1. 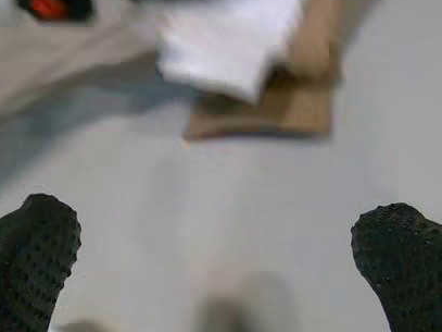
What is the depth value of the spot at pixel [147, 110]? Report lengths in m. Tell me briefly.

It's 0.269 m away.

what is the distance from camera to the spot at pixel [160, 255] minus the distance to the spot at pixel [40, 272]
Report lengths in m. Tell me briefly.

Something like 0.109 m.

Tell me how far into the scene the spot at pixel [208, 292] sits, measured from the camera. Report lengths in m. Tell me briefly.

Roughly 0.171 m.

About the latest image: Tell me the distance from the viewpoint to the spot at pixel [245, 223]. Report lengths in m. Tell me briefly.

It's about 0.193 m away.

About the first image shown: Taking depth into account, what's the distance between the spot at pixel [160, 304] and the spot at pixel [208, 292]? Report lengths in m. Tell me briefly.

0.020 m or so.

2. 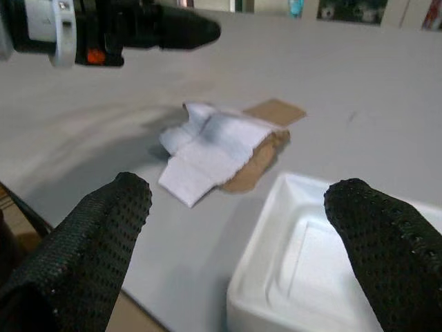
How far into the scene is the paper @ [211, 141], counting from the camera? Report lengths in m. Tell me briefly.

Somewhere near 0.263 m.

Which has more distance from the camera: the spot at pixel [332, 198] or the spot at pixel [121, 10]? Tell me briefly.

The spot at pixel [121, 10], I'd say.

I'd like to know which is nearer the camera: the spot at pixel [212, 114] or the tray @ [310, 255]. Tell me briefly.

The tray @ [310, 255] is the nearer one.

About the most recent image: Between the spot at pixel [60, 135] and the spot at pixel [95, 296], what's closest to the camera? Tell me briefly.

The spot at pixel [95, 296] is nearer the lens.

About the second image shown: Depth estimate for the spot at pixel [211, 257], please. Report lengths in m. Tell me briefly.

0.184 m.

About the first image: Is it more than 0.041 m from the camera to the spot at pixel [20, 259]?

Yep

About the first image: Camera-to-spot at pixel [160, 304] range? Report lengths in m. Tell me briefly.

0.170 m, roughly.

